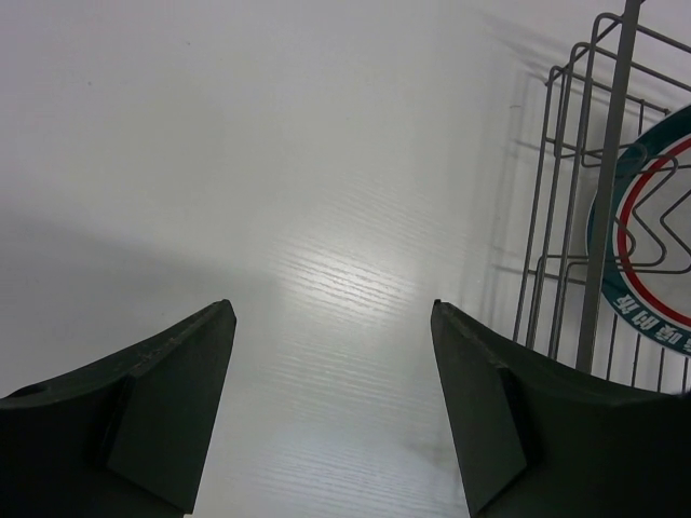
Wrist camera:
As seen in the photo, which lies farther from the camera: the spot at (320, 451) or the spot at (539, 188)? The spot at (539, 188), by depth.
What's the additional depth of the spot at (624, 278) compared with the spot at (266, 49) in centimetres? Around 4.7 cm, I think.
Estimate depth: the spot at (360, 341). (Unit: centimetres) I'd estimate 31.2 cm.
